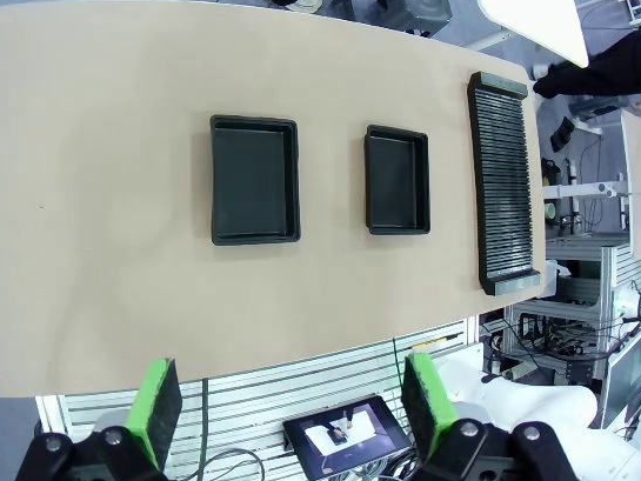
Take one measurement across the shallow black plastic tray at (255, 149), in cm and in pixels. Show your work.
Actual size ≈ 12.7 cm
Edge pixels: (215, 180), (297, 179)
Size in pixels = √((297 − 215)² + (180 − 179)²) = 82 px
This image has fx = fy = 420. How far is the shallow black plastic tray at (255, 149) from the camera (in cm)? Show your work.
Depth = focal length × actual size / size in pixels = 420 × 12.7 / 82 = 65.0 cm
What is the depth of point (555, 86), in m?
2.120
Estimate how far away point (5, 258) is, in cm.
50.4
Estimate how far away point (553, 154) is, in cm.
246.1
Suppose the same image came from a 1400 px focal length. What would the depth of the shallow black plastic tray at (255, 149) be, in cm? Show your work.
Depth = focal length × actual size / size in pixels = 1400 × 12.7 / 82 = 216.8 cm
